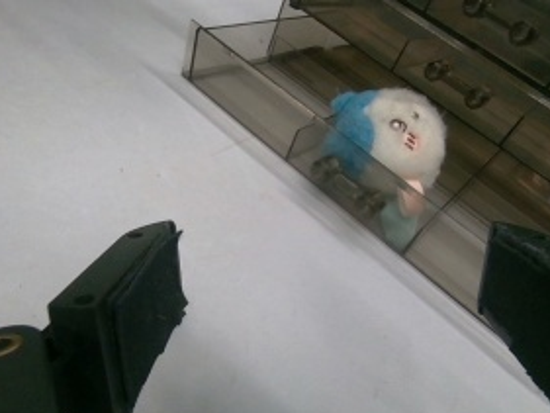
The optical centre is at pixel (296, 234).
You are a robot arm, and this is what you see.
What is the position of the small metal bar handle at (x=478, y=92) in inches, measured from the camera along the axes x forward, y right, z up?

(8.4, 3.6, 2.8)

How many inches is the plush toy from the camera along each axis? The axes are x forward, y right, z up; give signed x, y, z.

(7.5, 1.7, 1.9)

